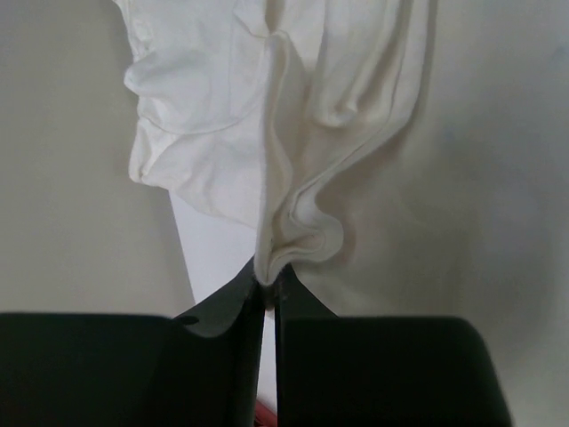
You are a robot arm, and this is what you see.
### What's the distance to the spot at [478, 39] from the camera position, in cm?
About 12.1 centimetres

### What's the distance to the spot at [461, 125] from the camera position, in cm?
About 13.4 centimetres

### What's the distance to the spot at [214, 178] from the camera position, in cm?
About 25.1 centimetres

